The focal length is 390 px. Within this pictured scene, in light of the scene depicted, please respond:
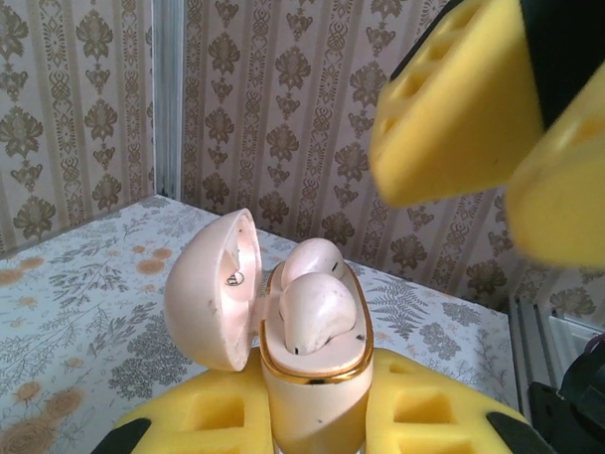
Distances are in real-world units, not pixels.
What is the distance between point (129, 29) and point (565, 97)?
746 mm

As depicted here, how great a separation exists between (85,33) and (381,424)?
0.732 m

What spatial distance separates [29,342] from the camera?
1.416ft

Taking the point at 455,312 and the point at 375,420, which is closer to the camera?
the point at 375,420

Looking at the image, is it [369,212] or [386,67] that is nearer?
[386,67]

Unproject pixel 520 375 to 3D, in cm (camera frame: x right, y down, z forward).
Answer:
(28.8, 19.6, 49.9)

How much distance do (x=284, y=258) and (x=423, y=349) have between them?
0.272 m

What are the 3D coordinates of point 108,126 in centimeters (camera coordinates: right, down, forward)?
(-34.9, -18.1, 70.1)

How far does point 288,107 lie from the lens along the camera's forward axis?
71.0 cm

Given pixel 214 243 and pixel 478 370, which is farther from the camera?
pixel 478 370

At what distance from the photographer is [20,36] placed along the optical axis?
0.527m

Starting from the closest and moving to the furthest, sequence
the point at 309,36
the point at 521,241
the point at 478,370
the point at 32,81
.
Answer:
the point at 521,241
the point at 478,370
the point at 32,81
the point at 309,36

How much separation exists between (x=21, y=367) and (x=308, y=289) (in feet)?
1.510

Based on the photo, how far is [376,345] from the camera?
51.1cm

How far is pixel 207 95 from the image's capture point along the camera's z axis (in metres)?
0.768

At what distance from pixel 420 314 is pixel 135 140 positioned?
2.043 ft

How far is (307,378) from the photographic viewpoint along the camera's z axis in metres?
0.065

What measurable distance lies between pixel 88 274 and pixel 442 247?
1.876 ft

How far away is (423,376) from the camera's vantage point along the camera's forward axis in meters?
0.073

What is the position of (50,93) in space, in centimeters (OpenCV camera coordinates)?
(-37.9, -20.0, 58.5)

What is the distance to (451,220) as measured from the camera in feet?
2.176

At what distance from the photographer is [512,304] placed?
0.649 metres

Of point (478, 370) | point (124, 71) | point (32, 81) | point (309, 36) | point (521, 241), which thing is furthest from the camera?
point (124, 71)
